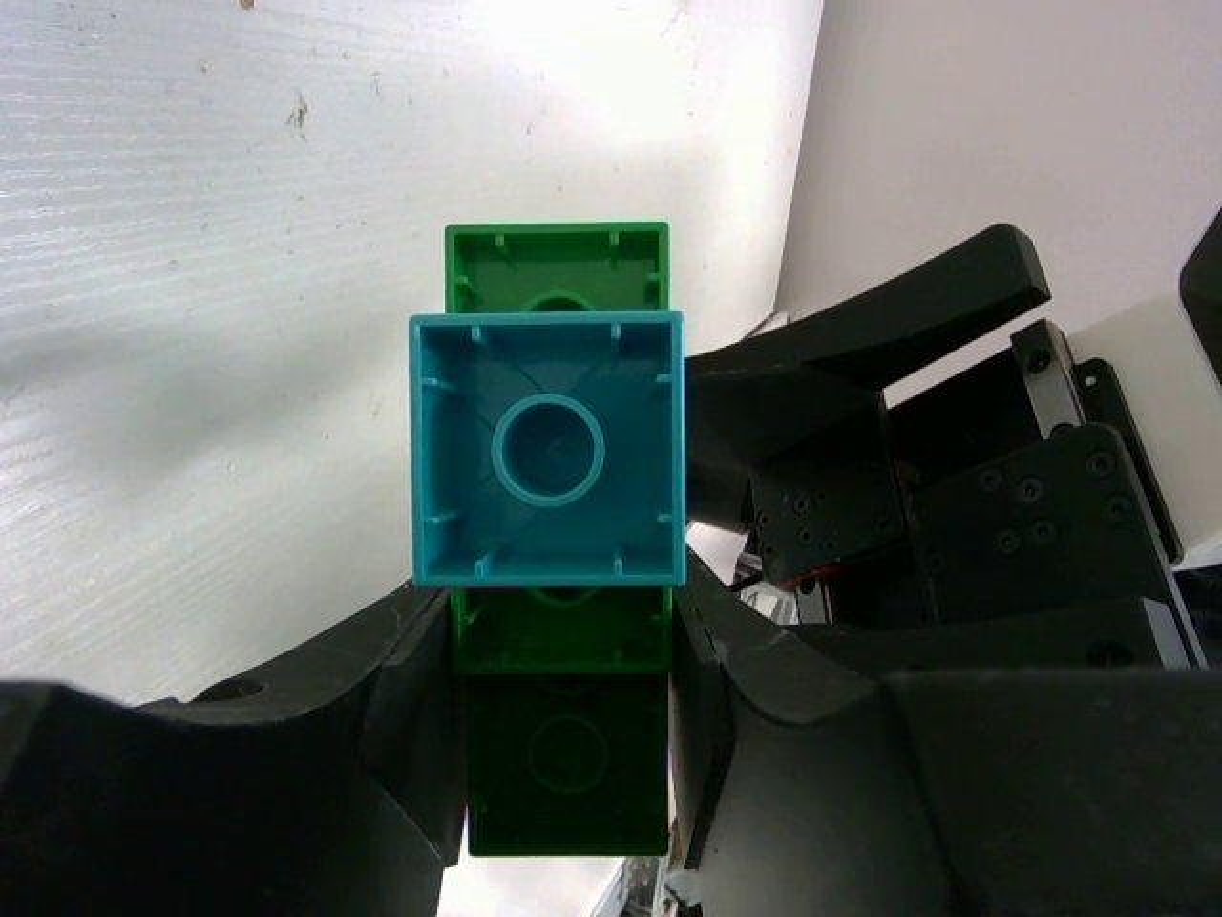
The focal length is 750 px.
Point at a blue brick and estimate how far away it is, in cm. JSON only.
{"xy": [548, 459], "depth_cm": 9.7}
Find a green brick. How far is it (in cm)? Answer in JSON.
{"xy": [520, 266], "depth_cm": 11.0}
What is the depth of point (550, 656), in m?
0.105
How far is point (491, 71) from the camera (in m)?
0.249
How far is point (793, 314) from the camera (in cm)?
75.1
